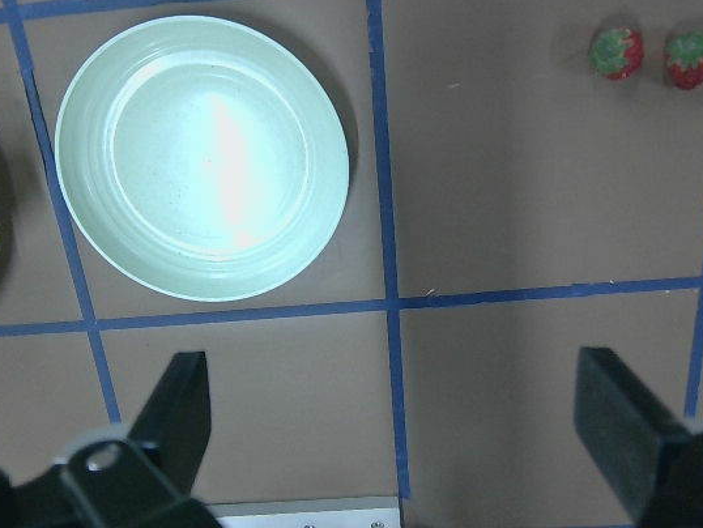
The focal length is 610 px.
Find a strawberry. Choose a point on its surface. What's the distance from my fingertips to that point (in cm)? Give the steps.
Where the fingertips would meet: at (391, 360), depth ~ 15.9 cm
Strawberry: at (693, 54), depth ~ 37.9 cm
Forward = object depth - fingertip depth = 37.9 - 15.9 = 22.0 cm
Right of the fingertips ~ 20.3 cm
Down from the fingertips ~ -13.7 cm
Straight-line distance = sqrt(forward**2 + right**2 + down**2) = sqrt(22.0**2 + 20.3**2 + (-13.7)**2) = 32.9 cm
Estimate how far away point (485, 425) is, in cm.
51.1
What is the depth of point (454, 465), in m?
0.527
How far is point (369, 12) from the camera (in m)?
0.398
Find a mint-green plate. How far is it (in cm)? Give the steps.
Pixel: (201, 158)
Edge pixels: (95, 52), (307, 265)
Size in pixels = sqrt((307 - 95)**2 + (265 - 52)**2) = 301 px
True size ~ 19.7 cm
Depth = focal length * true size / size in pixels = 610 * 19.7 / 301 = 39.9 cm
